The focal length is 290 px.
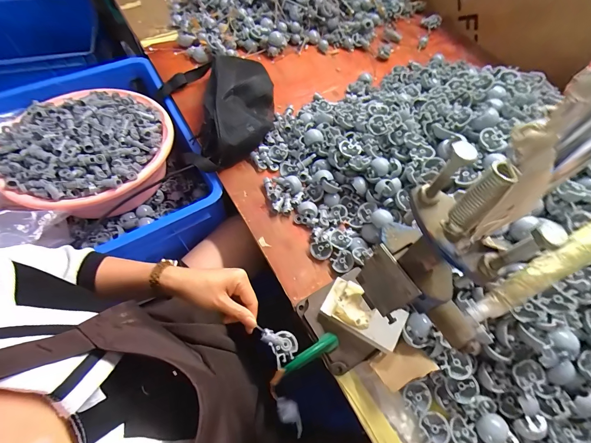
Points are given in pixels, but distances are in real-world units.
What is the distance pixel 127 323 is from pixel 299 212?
319 millimetres

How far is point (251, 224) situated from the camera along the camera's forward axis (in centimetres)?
53.6

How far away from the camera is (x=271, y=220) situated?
54.2 cm

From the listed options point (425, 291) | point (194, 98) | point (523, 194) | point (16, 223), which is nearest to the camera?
point (523, 194)

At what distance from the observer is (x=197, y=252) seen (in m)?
0.64

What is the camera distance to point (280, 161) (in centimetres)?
59.7

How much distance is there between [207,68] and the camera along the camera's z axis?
2.417 feet

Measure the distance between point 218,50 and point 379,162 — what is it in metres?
0.55

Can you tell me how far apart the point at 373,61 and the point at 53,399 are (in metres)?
0.93

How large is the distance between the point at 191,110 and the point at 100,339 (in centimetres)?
58.2

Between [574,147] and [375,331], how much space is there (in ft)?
0.96

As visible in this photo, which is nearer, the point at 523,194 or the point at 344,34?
the point at 523,194

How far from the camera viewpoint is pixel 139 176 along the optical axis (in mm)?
584

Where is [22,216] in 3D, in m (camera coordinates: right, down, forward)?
(-0.470, -0.009, 0.504)

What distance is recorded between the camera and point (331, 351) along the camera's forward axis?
40.4 centimetres

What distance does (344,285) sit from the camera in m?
0.43

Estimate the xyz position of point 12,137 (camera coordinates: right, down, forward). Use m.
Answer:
(-0.600, -0.178, 0.622)

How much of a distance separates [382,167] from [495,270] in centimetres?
35.7

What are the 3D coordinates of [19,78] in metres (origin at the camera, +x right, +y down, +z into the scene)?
(-1.263, -0.656, 1.340)

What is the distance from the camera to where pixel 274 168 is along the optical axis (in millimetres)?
594

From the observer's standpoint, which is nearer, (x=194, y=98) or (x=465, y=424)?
(x=465, y=424)

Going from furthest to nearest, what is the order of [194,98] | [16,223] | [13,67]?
[13,67], [194,98], [16,223]

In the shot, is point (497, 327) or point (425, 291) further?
point (497, 327)
